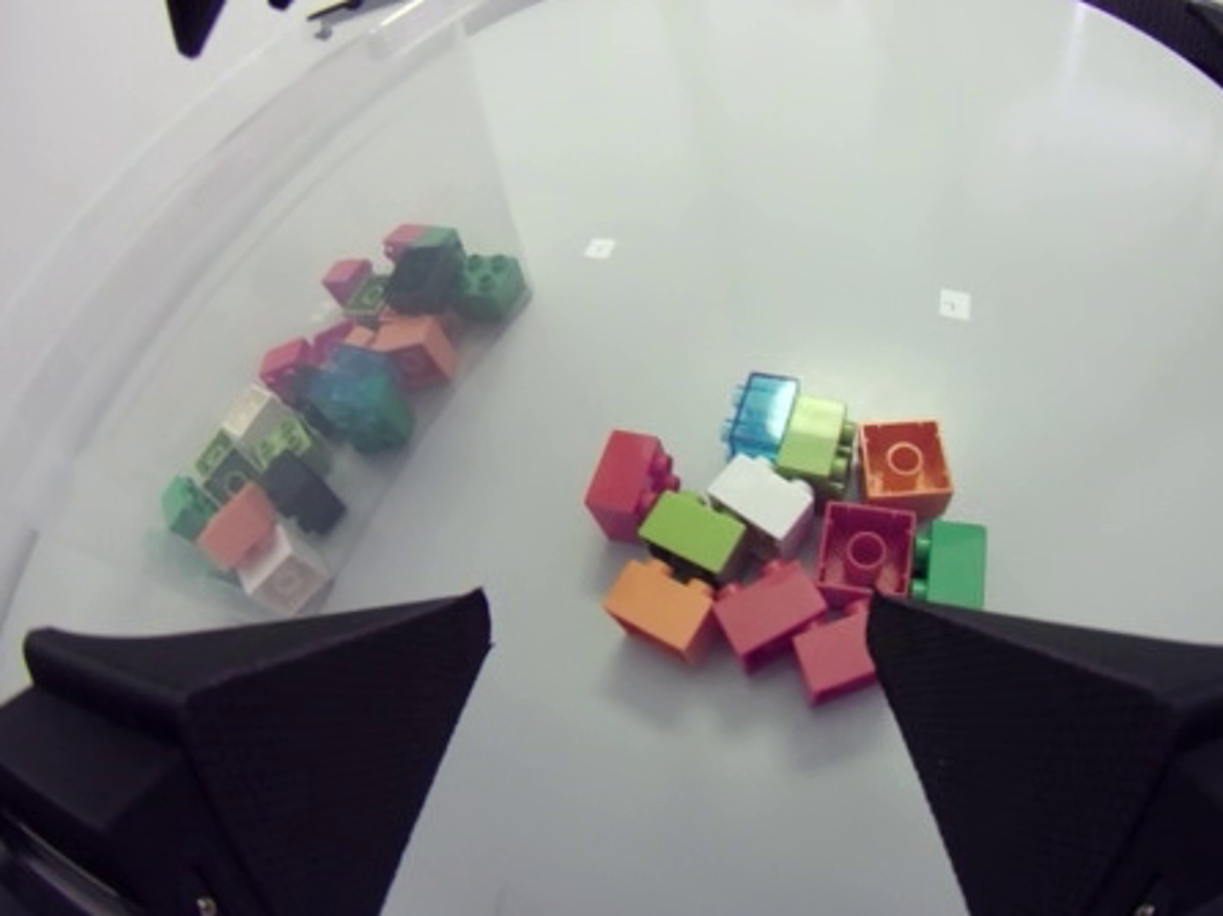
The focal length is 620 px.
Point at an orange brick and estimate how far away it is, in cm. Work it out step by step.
Location: (656, 604)
Edge pixels: (613, 581), (706, 628)
Size in the image = sqrt((706 - 613)^2 + (628 - 581)^2) = 104 px
True size ≈ 3.4 cm
Depth = focal length * true size / size in the image = 620 * 3.4 / 104 = 20.3 cm
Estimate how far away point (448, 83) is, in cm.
21.6
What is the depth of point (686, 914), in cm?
16.3
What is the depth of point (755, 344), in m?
0.283
